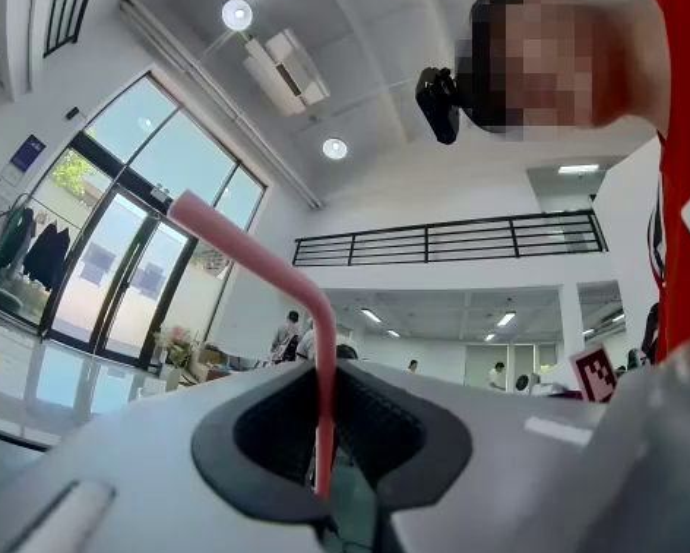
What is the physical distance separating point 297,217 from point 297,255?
1040mm

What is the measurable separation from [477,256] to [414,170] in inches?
102.93

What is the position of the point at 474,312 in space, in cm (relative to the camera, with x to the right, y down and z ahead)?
(306.0, 88.8, 490.4)

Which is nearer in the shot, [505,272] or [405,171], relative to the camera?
[505,272]

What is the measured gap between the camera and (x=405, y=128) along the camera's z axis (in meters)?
4.514

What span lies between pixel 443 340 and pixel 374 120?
7.593 m

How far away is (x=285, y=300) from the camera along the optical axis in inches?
203.98

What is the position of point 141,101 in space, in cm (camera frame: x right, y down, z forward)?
(-339.4, -287.5, 209.1)

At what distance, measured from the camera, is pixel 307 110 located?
4307 mm

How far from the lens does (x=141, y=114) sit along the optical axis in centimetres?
216.5

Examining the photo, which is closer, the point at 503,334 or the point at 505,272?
the point at 505,272

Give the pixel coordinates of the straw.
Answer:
(326, 340)

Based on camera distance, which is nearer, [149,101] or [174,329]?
[174,329]

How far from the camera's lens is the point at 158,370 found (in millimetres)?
2717

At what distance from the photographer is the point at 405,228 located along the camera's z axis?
4262mm

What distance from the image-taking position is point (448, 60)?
2913 millimetres

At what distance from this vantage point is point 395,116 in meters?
4.188

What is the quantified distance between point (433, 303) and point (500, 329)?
3.005 metres
